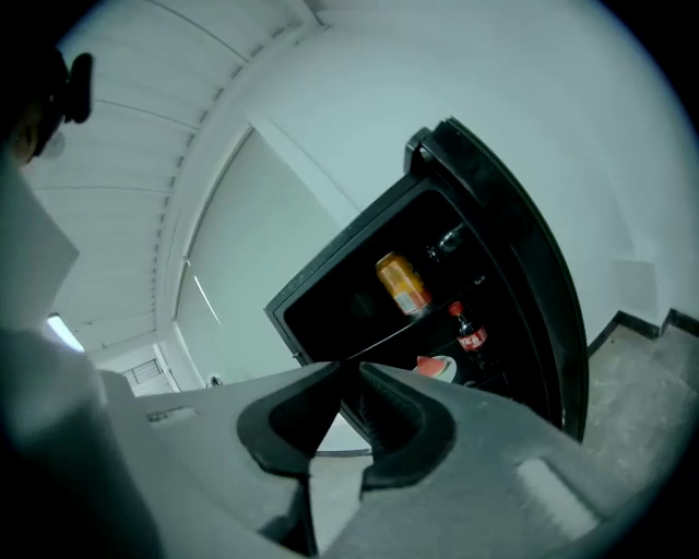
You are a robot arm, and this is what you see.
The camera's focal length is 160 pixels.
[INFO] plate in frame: yes
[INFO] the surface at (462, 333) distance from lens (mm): 276
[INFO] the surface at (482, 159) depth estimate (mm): 106
